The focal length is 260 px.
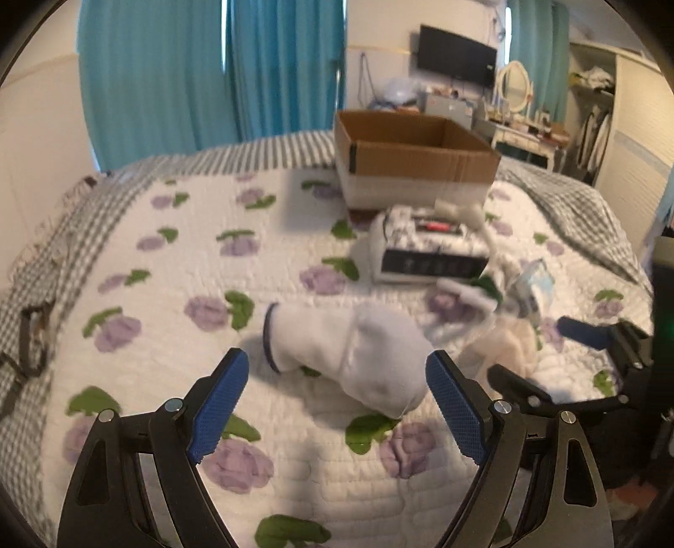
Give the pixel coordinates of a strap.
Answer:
(25, 337)

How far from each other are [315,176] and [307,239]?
16.0 centimetres

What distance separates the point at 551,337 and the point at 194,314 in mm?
363

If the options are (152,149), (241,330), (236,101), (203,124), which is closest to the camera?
(241,330)

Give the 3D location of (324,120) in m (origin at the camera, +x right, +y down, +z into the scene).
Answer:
(-0.082, -1.344, 1.848)

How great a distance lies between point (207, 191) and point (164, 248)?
0.146 meters

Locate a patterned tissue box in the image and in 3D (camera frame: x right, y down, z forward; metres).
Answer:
[426,253], at (0.086, -0.028, 0.233)

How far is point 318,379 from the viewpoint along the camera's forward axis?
194 millimetres

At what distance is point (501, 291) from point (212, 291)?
29.2cm

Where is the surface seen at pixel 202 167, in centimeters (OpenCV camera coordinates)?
(-28.2, -24.6, 46.5)

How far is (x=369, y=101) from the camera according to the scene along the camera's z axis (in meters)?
1.701

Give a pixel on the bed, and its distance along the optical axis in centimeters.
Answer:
[169, 261], 26.9 centimeters

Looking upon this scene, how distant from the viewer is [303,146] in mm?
504

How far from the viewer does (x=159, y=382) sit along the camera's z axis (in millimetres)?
143

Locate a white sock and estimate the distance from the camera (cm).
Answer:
(350, 350), 16.8 cm

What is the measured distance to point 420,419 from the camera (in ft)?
0.551

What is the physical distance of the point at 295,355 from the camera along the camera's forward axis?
0.569 feet

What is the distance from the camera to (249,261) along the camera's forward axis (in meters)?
0.282

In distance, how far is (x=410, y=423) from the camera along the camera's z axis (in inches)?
6.55

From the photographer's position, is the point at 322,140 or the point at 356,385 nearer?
the point at 356,385

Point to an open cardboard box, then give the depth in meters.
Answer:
(413, 160), 0.269 meters

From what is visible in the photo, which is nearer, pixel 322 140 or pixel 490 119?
pixel 322 140
